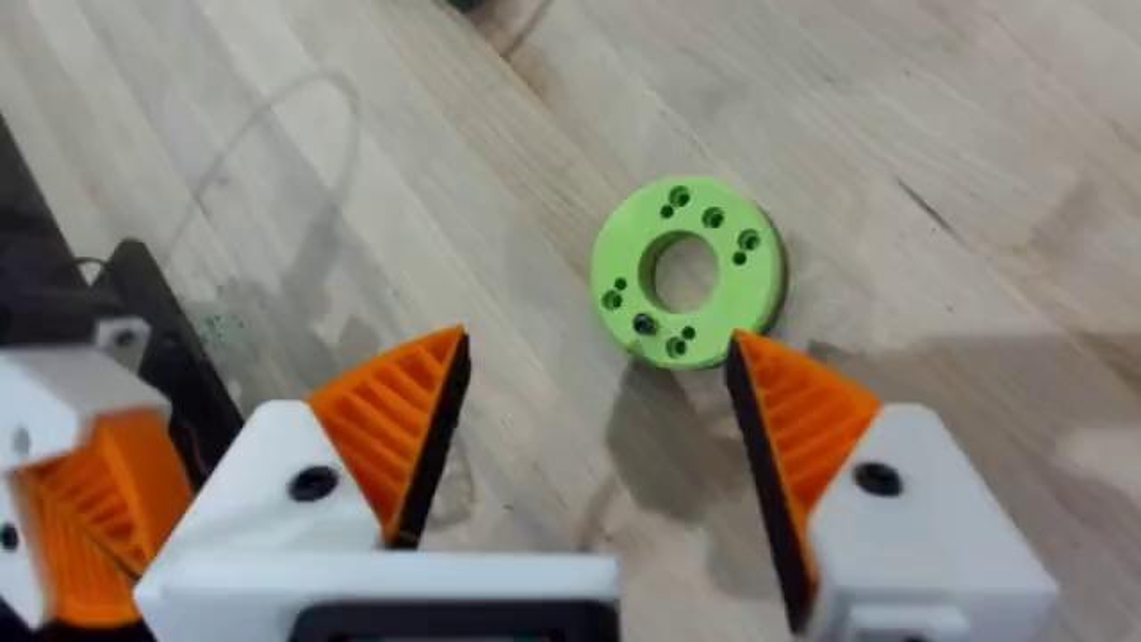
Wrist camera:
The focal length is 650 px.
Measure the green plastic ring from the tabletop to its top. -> 20 mm.
